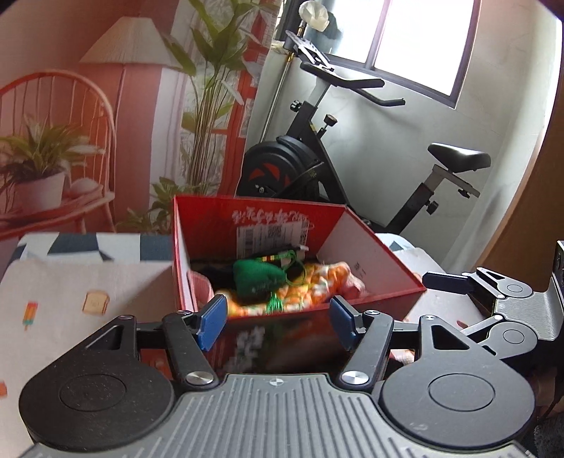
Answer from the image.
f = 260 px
**What is the direct line distance between the tabletop near 70,292 and the orange patterned soft toy near 317,282? Report lengths in centimeters.**
37.9

**The tabletop near 70,292 or the point at 322,234: which one is nearer the camera?**
tabletop near 70,292

**How far apart, point to point, are the green plush sachet near 259,276 and the point at 80,112? Report lengths in centimeters.**
55.5

**What's the distance between the point at 475,76 and the point at 129,299? Report lengths in centimeters.**
143.2

**Is the distance from the camera to the point at 215,353 smaller than the distance from the camera to the point at 80,112? (Y/N)**
Y

**how far between the point at 324,59 and the point at 322,234
Report lengths in centimeters.**
94.6

**Estimate how far from the lens the orange patterned soft toy near 317,282 is. Report lengths in centimeters.**
37.5

